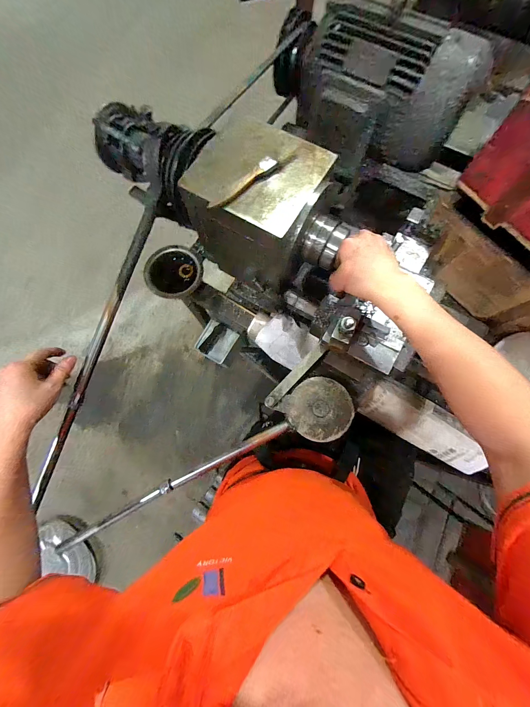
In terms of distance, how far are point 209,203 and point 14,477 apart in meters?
0.417

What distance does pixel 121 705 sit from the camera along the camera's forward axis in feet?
0.389

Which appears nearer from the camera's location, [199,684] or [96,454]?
[199,684]

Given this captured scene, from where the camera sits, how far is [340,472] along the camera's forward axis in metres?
0.509

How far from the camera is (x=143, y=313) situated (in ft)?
4.762

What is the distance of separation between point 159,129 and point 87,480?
4.773ft

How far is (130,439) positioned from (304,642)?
4.484 feet

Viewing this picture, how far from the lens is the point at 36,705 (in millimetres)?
155

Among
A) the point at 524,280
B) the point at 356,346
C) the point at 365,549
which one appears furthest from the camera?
the point at 524,280

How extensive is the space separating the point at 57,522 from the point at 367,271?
5.334 ft

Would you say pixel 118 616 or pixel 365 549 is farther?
pixel 365 549

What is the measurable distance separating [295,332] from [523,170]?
433mm

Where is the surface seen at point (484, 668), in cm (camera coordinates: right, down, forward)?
(12.4, 17.7, 14.7)

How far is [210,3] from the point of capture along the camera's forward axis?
4.572 ft

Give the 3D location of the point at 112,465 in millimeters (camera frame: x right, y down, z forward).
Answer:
(-750, 548, 1286)

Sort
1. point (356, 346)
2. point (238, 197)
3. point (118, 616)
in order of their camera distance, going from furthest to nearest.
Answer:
point (356, 346) → point (238, 197) → point (118, 616)

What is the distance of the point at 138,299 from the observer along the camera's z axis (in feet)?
4.750

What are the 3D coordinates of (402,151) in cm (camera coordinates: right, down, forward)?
(27.0, -39.7, 51.5)

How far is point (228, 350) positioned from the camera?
0.680m

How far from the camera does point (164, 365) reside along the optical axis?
1.376m

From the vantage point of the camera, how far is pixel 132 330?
4.657 feet

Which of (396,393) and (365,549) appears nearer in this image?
(365,549)

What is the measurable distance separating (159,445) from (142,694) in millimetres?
1307
